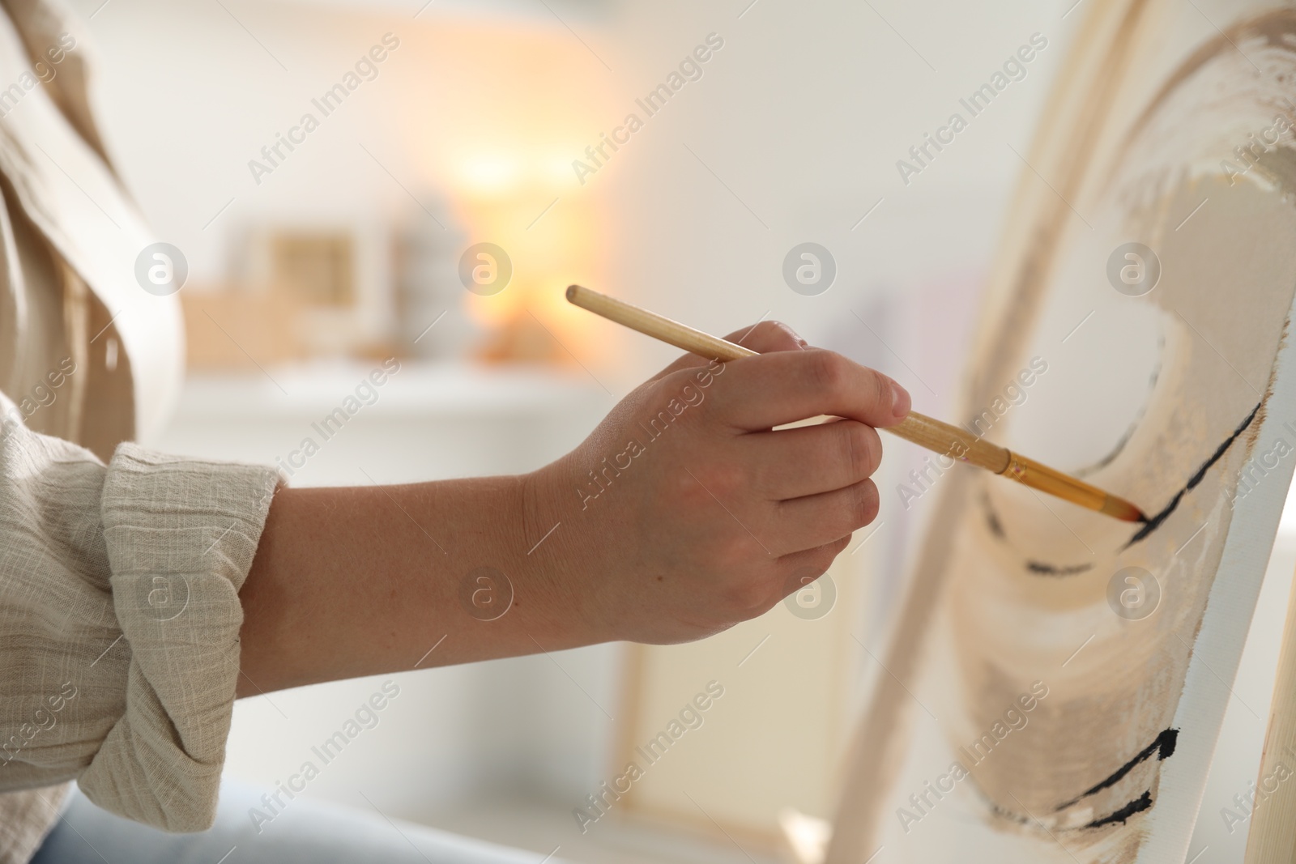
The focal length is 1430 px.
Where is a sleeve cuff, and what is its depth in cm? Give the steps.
Position in the image: (176, 628)
Endpoints: (159, 825), (189, 460)
Apparent span = √((189 - 159)² + (825 - 460)²) = 366 px
Physical span ≈ 11.2 cm
Depth = focal length · physical span / apparent span = 1430 · 11.2 / 366 = 43.8 cm
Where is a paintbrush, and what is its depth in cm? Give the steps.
Position in the image: (905, 429)
Endpoints: (567, 293), (1146, 518)
Apparent span = √((1146 - 567)² + (518 - 293)²) = 621 px
Physical span ≈ 20.6 cm
Depth = focal length · physical span / apparent span = 1430 · 20.6 / 621 = 47.4 cm
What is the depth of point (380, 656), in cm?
46.8
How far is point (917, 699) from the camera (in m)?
0.700
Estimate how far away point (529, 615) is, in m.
0.467
